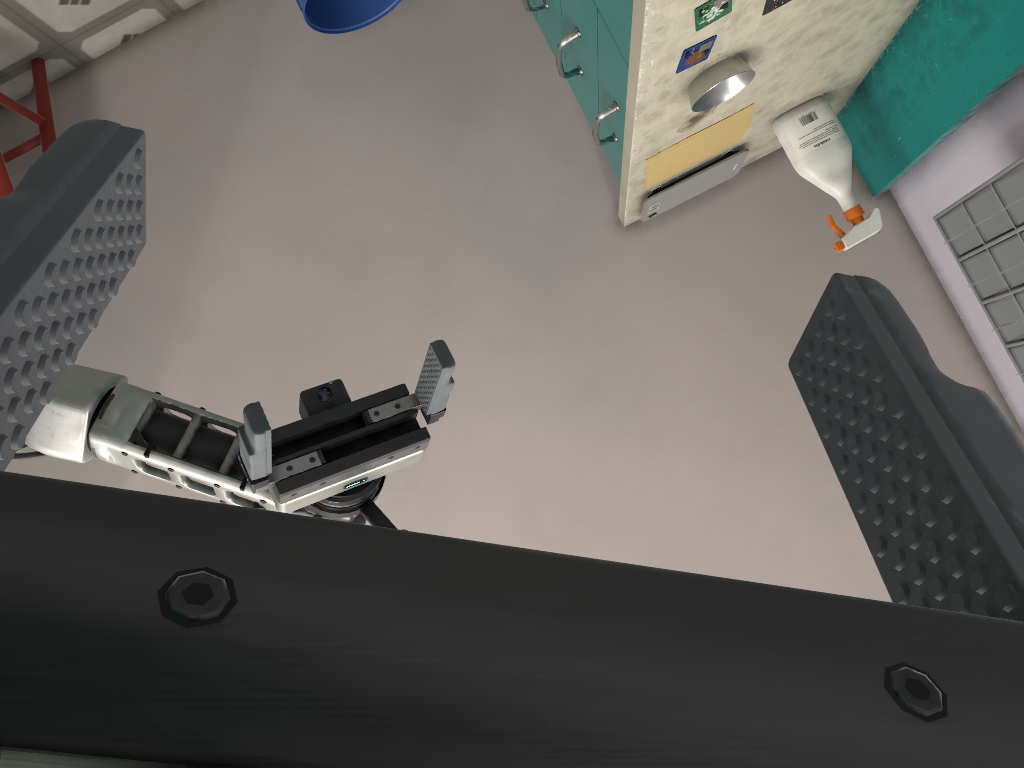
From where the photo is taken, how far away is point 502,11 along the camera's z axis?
6.564 ft

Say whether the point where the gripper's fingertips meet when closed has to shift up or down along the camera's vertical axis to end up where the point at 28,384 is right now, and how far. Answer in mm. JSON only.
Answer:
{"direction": "down", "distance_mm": 21}

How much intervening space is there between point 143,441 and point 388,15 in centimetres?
156.2

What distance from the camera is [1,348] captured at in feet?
0.32

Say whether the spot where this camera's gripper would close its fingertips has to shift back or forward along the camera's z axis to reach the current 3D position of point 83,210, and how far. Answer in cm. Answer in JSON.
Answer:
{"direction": "back", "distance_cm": 3.5}

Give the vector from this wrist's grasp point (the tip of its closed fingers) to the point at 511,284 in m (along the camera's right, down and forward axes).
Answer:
(0.001, -0.192, 1.811)

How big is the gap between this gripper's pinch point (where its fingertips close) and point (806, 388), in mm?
57

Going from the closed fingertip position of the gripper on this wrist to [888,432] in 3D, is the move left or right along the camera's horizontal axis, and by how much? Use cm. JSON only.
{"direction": "right", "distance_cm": 5.6}

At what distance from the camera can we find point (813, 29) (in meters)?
1.28

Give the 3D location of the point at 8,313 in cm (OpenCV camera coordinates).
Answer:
(-5.4, -0.8, 9.8)

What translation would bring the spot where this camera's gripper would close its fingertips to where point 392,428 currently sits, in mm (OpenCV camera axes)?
(-83, 53, 506)

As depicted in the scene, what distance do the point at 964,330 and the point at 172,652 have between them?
2.04 m

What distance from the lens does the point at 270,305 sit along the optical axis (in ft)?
6.60

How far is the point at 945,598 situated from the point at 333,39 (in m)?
2.13

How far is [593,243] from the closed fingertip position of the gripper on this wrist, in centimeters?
182.9

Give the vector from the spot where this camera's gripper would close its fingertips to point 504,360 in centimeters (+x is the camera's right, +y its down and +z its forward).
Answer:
(-1.3, -2.9, 180.2)

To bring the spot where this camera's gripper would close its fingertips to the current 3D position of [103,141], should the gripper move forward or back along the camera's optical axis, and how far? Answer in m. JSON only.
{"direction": "back", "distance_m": 0.022}

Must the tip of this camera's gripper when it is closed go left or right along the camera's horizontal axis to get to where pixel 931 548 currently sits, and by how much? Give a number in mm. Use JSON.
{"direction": "right", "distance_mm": 55}

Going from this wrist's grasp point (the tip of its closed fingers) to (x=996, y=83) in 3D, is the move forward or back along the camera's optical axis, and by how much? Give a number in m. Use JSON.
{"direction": "forward", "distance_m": 1.146}

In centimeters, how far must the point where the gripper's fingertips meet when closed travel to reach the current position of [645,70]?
105.6
